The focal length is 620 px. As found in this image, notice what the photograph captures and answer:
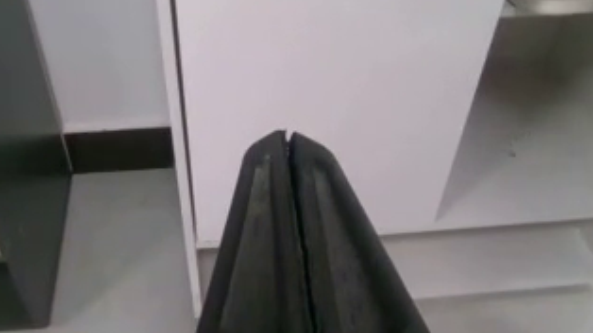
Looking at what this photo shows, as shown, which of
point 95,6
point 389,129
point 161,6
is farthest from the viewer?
point 95,6

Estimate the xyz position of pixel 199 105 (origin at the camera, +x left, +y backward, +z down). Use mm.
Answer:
(81, -512, -50)

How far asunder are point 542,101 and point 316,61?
1.495 ft

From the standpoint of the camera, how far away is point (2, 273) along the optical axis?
2.288ft

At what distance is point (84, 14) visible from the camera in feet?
2.506

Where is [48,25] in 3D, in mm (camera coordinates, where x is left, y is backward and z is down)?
(314, -767, -177)

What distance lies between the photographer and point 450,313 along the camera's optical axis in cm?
79.7

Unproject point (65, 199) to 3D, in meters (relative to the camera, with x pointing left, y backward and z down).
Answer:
(0.331, -0.866, 0.047)

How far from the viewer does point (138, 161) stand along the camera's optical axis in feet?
3.071

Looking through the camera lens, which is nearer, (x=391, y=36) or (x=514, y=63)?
(x=391, y=36)

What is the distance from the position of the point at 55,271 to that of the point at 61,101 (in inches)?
9.28

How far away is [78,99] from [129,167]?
0.138 m

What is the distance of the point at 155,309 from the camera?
774 millimetres

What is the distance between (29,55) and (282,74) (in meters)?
0.385

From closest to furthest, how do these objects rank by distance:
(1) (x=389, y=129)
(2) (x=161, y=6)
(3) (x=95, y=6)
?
(2) (x=161, y=6) < (1) (x=389, y=129) < (3) (x=95, y=6)

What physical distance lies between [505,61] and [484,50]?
39.2 centimetres

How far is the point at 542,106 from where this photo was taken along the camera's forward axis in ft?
2.748

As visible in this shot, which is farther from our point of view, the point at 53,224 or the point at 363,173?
the point at 53,224

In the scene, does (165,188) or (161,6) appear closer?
(161,6)

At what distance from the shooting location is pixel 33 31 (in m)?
0.753

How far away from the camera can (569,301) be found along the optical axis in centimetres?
81.8

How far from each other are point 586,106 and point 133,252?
61.8 cm

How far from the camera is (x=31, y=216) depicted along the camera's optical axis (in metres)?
0.700
